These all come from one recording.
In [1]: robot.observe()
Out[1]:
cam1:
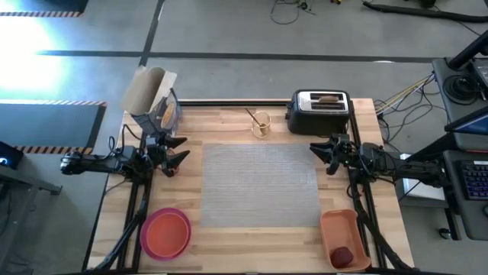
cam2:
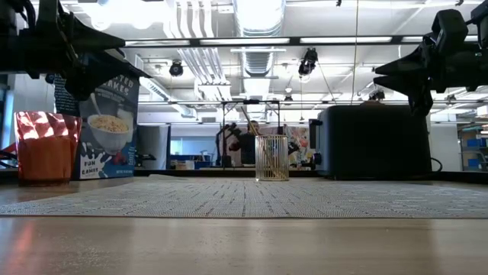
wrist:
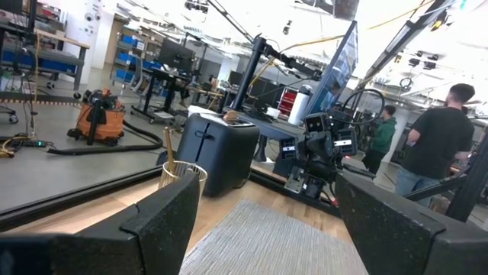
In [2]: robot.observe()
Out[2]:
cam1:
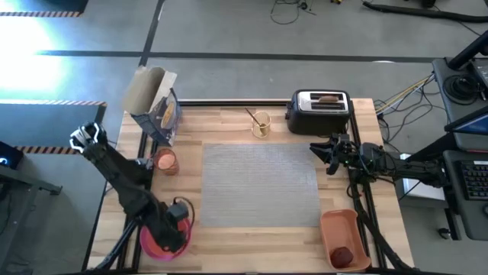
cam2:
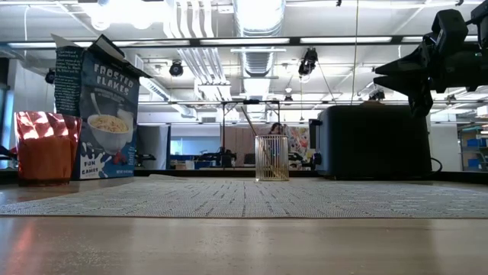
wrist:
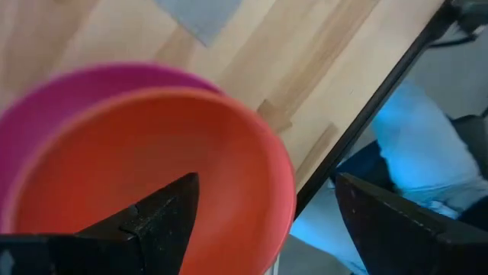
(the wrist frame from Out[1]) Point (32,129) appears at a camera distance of 9.0 feet.
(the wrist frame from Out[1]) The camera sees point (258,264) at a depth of 1.3 feet.
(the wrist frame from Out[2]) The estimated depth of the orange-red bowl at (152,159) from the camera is 0.6 feet.
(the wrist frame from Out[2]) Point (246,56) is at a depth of 0.6 feet.
